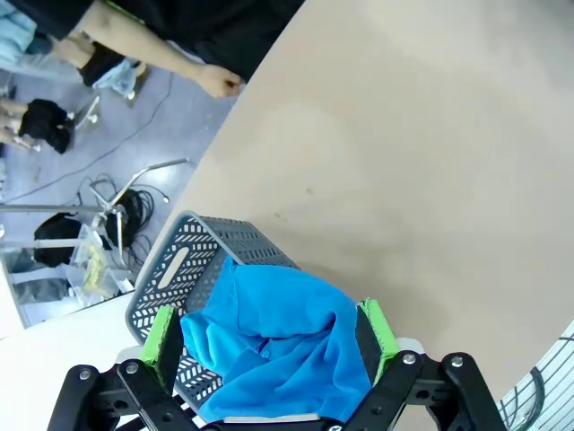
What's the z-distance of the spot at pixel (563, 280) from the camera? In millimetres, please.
Its depth is about 302 millimetres.

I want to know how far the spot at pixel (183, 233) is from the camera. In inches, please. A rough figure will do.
It's roughly 16 inches from the lens.

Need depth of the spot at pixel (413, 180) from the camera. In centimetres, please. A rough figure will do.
Roughly 39 centimetres from the viewpoint.

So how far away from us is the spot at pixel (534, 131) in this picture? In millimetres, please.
Maybe 317 millimetres.

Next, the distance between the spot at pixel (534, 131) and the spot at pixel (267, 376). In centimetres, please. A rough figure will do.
roughly 41 centimetres

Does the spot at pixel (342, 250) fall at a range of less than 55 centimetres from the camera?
yes

